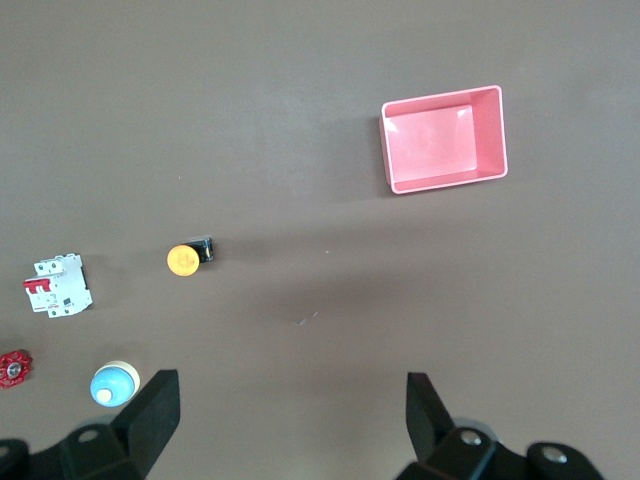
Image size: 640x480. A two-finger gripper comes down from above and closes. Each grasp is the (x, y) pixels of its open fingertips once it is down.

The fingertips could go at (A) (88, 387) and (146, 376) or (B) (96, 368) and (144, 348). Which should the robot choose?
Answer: A

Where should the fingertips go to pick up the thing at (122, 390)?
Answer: [[94, 364], [136, 396]]

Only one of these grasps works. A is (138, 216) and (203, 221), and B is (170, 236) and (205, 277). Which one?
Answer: B

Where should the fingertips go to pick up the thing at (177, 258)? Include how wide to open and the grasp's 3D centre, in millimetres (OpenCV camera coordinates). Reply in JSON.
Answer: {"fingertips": [[176, 238], [203, 273]], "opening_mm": 58, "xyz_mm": [-174, 19, 508]}

